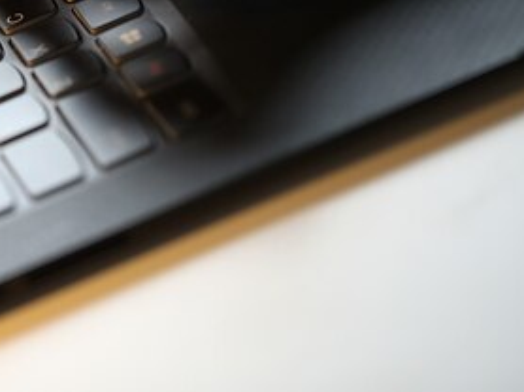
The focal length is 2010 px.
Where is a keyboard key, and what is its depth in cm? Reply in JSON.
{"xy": [106, 125], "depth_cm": 53.8}
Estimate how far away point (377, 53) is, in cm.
54.1
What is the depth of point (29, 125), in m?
0.544
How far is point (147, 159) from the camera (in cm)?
53.0
